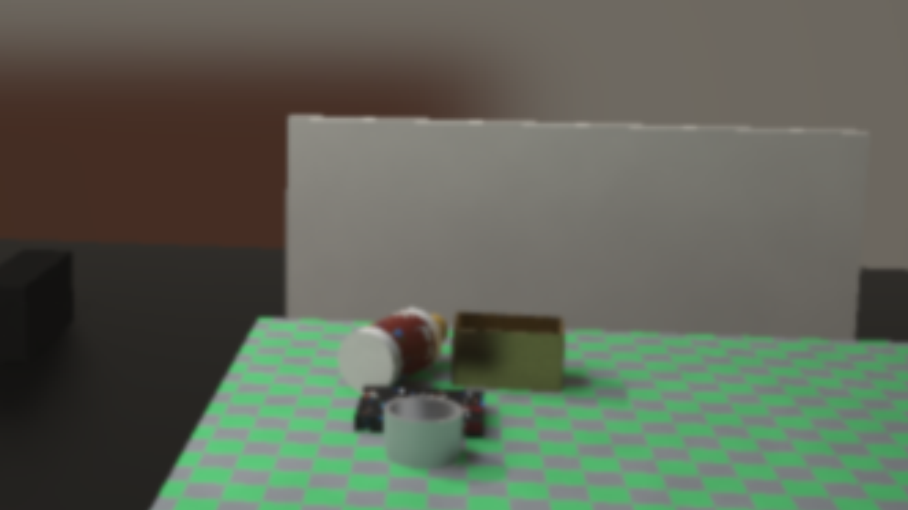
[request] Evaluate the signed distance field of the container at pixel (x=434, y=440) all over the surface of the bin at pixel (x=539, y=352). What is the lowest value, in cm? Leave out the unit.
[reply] 14.8
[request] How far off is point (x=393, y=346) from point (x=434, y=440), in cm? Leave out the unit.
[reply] 17.9
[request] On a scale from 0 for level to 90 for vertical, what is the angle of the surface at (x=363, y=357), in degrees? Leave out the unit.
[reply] 90
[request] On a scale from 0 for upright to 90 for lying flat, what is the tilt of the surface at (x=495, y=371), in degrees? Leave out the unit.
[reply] 0
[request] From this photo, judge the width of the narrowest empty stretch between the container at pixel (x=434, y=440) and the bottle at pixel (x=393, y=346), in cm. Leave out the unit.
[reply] 10.4
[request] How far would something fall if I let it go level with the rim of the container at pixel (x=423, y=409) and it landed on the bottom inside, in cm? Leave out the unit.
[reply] 3.3
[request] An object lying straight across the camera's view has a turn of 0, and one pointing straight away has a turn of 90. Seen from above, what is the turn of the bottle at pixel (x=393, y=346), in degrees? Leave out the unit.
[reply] 63
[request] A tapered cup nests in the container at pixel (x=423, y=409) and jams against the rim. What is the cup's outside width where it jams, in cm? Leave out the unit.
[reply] 5.4
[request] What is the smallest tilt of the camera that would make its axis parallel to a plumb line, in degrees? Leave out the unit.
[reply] 78
